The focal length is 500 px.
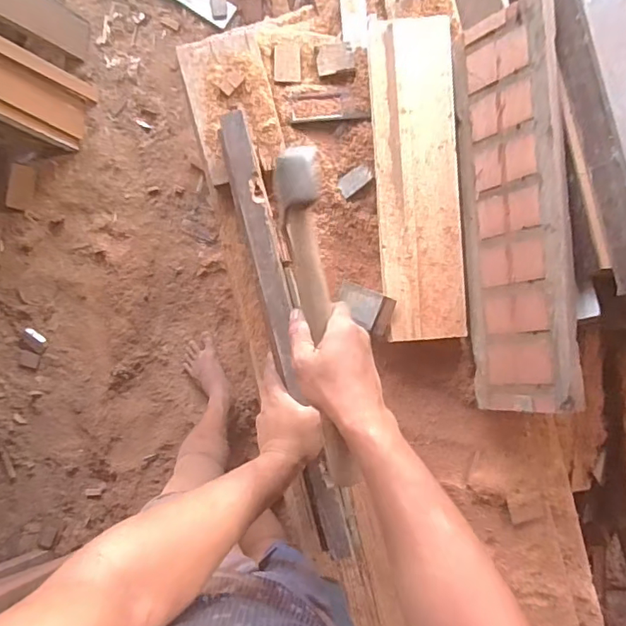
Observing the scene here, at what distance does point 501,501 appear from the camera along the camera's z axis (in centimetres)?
71.9

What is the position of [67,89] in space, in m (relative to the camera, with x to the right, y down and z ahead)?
(-0.634, -0.571, 1.299)

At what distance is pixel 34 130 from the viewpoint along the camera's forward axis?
1263 millimetres

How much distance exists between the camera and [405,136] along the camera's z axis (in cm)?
71.8

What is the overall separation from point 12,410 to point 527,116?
1.377 meters

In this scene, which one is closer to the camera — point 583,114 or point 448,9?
point 583,114

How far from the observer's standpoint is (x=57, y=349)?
133.2cm

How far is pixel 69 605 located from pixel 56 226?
1.234 m

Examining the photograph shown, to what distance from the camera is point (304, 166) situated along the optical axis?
1.615 feet

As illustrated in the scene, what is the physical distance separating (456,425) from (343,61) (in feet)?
1.827

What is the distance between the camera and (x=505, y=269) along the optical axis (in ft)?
2.248

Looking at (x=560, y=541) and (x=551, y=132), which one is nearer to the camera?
(x=551, y=132)

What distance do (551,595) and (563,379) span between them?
1.135 feet

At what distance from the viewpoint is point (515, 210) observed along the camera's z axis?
0.680 meters

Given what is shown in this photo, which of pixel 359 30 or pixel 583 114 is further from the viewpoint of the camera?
pixel 359 30

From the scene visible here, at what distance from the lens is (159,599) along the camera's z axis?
1.183 ft

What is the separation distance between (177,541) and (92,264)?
1.099 m

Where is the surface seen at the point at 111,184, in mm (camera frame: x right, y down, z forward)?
(-543, -339, 1337)

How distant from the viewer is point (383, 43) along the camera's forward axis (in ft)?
2.371

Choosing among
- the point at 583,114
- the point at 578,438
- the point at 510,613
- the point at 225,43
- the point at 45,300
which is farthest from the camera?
the point at 45,300

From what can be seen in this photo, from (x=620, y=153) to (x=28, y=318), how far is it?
1388 mm

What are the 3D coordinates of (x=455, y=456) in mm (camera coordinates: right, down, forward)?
(209, 214, 728)

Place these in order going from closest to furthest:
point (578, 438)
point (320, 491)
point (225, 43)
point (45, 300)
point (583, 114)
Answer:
1. point (320, 491)
2. point (583, 114)
3. point (225, 43)
4. point (578, 438)
5. point (45, 300)
